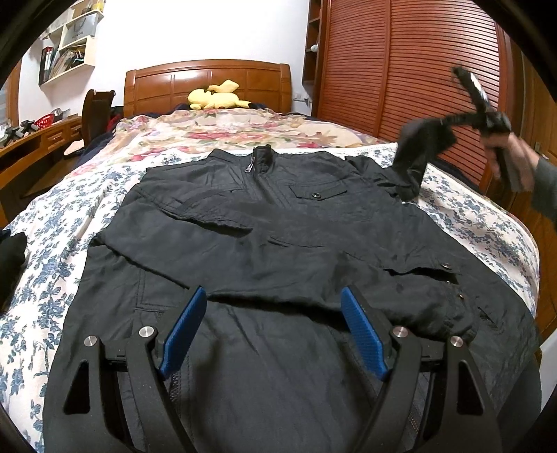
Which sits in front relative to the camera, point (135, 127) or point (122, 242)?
point (122, 242)
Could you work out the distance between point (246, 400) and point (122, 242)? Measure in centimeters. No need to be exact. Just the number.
21
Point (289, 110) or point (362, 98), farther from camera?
point (289, 110)
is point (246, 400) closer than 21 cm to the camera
Yes.
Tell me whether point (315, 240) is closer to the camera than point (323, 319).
No.
